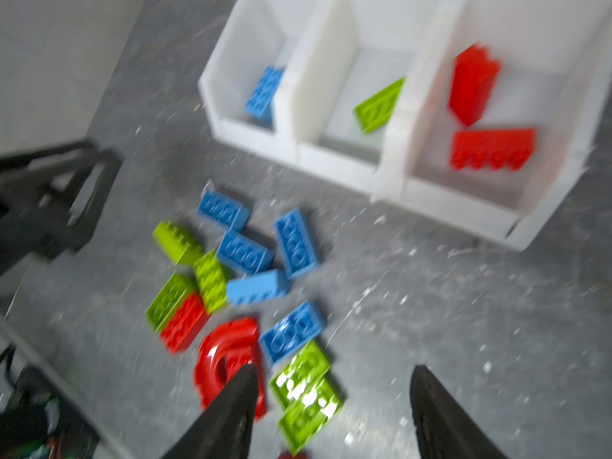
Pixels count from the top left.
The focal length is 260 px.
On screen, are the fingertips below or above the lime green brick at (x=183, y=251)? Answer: Below.
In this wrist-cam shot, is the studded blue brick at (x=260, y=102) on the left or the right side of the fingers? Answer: Left.
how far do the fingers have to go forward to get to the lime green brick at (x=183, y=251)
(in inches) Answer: Around 8.4 in.
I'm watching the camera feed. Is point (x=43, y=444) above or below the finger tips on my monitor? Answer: Below.
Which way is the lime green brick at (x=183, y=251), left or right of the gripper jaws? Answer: Left.
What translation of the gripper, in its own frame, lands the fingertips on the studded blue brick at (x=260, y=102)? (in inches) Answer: 3.6 in to the left, 3.0 in up, 12.0 in forward.
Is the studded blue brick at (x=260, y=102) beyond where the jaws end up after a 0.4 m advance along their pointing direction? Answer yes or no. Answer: No.
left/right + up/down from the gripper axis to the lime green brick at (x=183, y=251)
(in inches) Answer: 7.2 in to the left, 3.1 in down.
